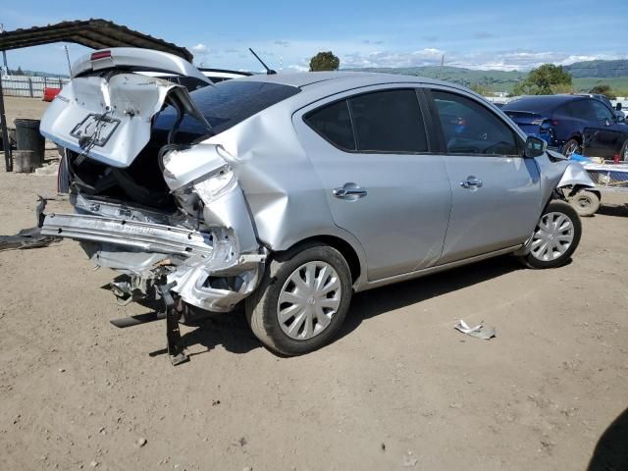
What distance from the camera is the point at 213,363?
353 cm

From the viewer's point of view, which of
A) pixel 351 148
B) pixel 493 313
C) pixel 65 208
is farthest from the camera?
pixel 65 208

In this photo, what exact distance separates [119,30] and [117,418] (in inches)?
317

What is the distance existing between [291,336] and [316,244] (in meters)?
0.63

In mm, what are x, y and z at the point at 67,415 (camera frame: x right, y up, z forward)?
(-1368, -998, 2939)

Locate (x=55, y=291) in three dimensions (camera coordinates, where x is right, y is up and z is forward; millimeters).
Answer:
(-2197, -479, 4508)

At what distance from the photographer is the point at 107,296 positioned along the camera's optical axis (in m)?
4.44

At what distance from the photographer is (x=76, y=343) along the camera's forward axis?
12.1 ft

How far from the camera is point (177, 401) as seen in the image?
10.2 feet

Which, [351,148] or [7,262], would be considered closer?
[351,148]

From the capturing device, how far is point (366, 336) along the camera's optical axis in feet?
13.1

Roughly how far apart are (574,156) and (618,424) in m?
7.12

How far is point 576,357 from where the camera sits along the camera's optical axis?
3.85 meters

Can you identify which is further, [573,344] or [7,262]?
[7,262]

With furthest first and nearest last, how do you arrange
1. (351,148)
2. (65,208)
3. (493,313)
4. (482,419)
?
(65,208) > (493,313) > (351,148) > (482,419)

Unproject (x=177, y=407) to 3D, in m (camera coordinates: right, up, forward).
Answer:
(-0.79, -0.99, 3.06)

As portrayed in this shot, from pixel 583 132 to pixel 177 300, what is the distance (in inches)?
436

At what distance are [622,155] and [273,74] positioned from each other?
9882mm

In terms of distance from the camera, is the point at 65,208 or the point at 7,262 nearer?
the point at 7,262

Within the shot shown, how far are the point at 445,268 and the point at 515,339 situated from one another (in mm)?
797

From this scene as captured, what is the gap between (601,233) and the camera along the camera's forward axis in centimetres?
750

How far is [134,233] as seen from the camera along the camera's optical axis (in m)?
3.31

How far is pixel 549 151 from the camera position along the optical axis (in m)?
5.34
